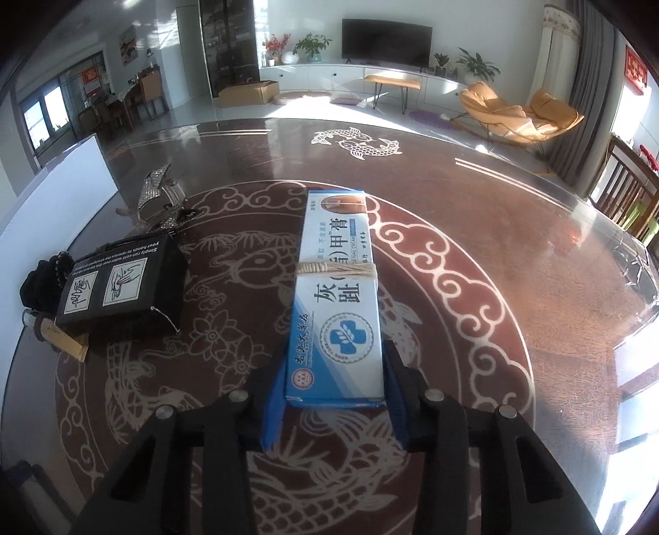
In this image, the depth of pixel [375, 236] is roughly 18.6cm.
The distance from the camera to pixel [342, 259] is 13.9cm.
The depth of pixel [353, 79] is 189.5cm.
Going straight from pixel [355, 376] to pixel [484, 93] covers 213.2cm.
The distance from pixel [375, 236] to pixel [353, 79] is 260.9cm.
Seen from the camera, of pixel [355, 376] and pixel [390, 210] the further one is pixel [390, 210].
